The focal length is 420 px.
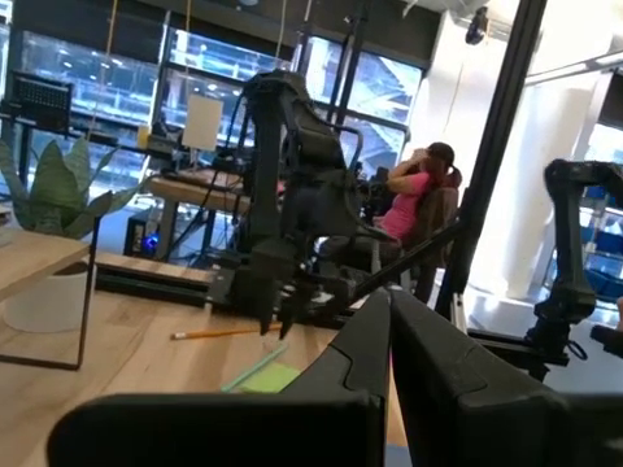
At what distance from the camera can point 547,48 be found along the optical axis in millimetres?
3838

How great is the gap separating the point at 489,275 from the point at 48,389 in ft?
14.823

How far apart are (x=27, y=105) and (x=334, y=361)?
4.392 meters

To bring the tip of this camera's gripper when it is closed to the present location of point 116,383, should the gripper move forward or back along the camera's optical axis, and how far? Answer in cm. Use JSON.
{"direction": "forward", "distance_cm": 38.1}

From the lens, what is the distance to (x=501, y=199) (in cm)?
431.8

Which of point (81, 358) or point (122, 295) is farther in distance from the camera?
point (122, 295)

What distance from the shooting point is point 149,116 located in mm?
3755

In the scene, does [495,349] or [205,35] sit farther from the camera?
[205,35]

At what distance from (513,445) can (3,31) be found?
4716 mm

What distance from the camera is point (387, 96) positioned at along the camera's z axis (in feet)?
14.098

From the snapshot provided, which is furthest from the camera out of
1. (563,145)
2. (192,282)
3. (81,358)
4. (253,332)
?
(563,145)

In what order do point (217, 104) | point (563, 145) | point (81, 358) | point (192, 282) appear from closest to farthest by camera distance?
1. point (81, 358)
2. point (192, 282)
3. point (217, 104)
4. point (563, 145)

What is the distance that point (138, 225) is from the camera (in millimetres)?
2482

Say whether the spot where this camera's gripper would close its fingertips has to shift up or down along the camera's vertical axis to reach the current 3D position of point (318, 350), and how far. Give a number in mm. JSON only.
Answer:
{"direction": "down", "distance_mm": 168}

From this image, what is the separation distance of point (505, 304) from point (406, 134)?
6.618ft

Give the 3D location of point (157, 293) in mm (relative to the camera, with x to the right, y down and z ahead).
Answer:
(-257, 102, 731)

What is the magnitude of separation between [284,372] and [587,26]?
452.3 cm

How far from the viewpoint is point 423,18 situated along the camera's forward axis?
4160 millimetres

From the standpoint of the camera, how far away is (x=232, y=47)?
147.32 inches

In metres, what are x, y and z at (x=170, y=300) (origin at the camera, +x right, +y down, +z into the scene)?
(-0.237, 0.113, 0.734)

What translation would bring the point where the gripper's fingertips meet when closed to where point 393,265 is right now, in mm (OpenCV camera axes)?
(137, 40, 677)

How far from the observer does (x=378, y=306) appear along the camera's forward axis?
94 millimetres

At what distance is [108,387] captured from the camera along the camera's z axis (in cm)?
48.2

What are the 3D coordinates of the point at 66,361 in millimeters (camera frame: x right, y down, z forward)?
(-283, 149, 510)

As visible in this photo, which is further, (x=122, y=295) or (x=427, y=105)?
(x=427, y=105)

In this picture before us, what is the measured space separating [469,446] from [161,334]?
0.626m

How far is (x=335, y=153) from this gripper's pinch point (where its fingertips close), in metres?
0.489
